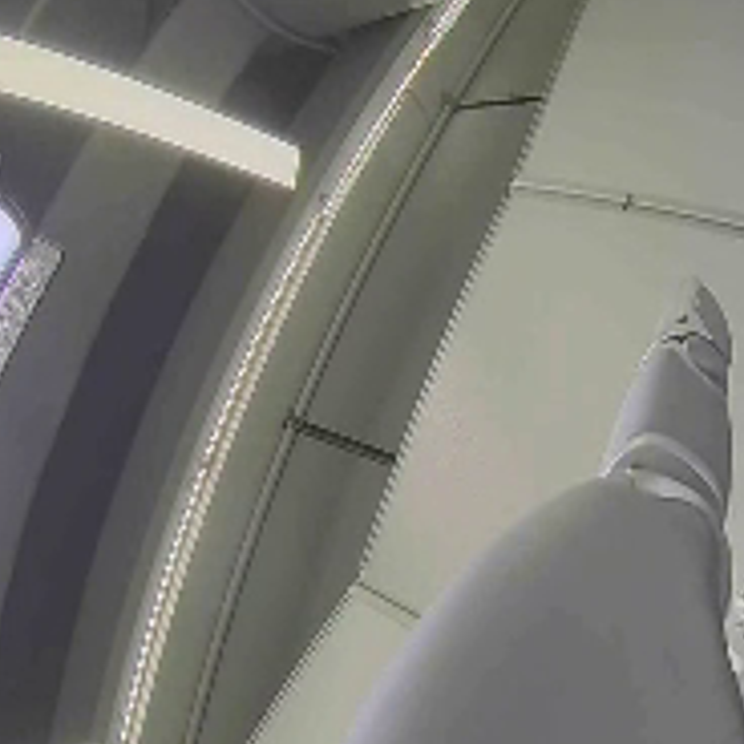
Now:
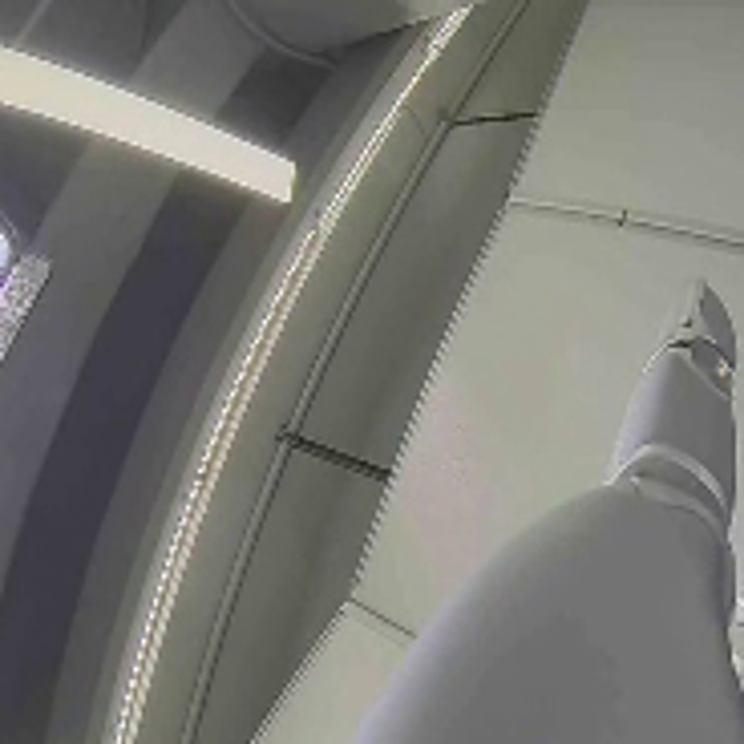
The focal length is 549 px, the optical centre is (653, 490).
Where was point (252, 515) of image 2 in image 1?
[258, 500]
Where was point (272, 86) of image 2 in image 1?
[276, 72]
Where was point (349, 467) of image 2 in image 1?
[354, 451]
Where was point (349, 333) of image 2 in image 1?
[354, 318]
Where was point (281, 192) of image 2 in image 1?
[285, 177]
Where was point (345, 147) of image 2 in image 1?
[349, 132]
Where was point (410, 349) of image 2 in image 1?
[415, 334]
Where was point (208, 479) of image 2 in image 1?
[213, 465]
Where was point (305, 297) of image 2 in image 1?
[310, 282]
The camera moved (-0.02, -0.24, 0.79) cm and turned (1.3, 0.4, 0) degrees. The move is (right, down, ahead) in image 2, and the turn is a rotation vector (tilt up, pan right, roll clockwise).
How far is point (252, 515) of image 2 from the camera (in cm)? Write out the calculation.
Match in image 1: (258, 500)
Lens distortion: too large to triangulate
Depth by eye ≈ 146.7 cm
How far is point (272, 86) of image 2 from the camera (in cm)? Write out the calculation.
Match in image 1: (276, 72)
Lens distortion: too large to triangulate
Depth by eye ≈ 137.4 cm
